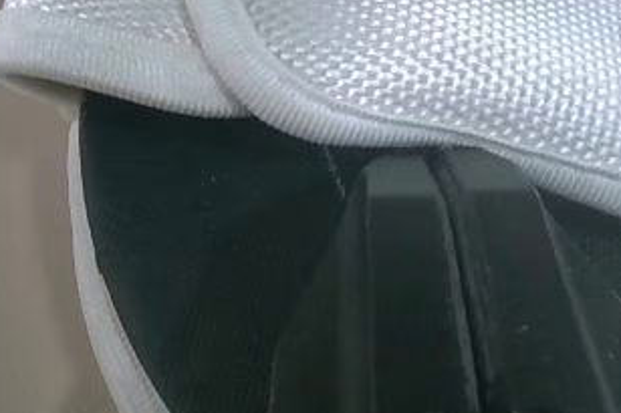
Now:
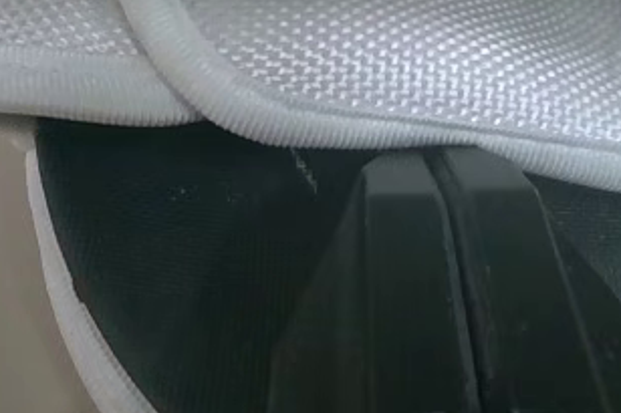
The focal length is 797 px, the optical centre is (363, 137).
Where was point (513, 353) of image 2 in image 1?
on the gripper
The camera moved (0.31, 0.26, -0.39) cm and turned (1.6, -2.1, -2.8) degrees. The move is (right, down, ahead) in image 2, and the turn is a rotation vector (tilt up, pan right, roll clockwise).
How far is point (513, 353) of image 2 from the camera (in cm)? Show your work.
Same point in image 1: it moves with the camera, so can't triangulate
Depth by eye ~ 5.8 cm
